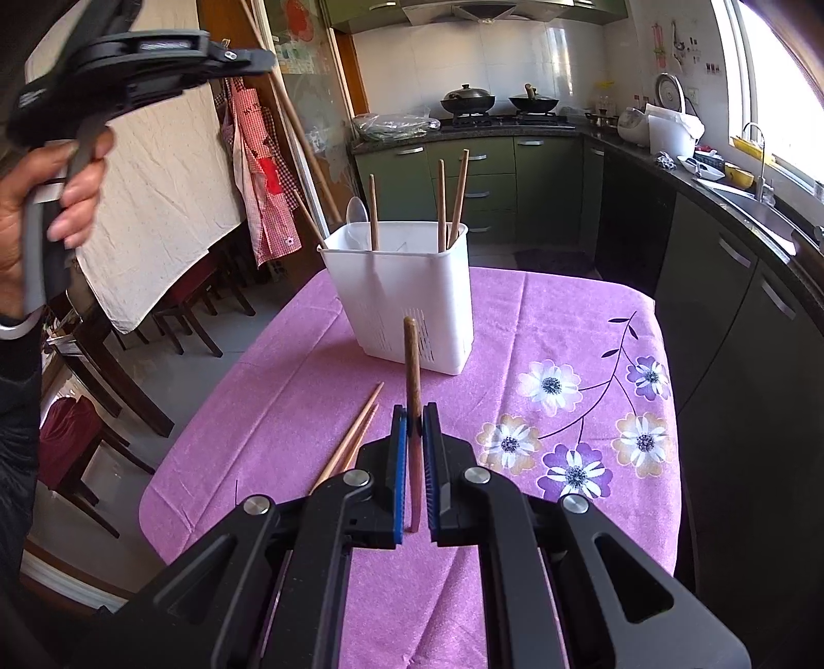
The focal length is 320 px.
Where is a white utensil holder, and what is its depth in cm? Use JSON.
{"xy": [401, 279], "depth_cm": 28.3}
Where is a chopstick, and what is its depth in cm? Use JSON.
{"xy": [350, 435], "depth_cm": 32.3}
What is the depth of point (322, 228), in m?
1.271
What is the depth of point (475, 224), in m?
1.781
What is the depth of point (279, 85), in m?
0.833
